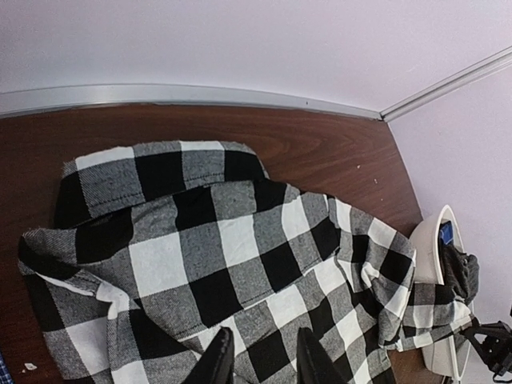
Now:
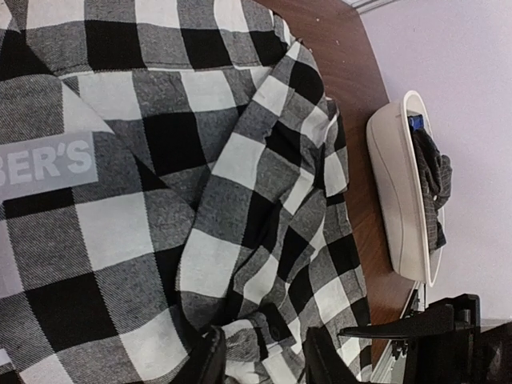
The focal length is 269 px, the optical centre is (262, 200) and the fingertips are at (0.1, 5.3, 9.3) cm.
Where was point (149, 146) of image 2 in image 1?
[253, 366]
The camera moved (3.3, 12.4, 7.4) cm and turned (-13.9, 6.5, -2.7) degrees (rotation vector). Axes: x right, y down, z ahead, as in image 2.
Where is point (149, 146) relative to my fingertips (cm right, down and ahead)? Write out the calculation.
Same point in image 1: (253, 366)
Lens distortion: too large to triangulate
Depth ≈ 15.7 cm
Right of the camera ≈ -7.1 cm
Down from the camera ≈ -3.4 cm
From the fingertips = (right, down, depth) − fingertips = (-7.1, -3.4, 15.7) − (0.1, 5.3, 9.3) = (-7.2, -8.7, 6.4) cm
Is that point where the fingertips would close? no
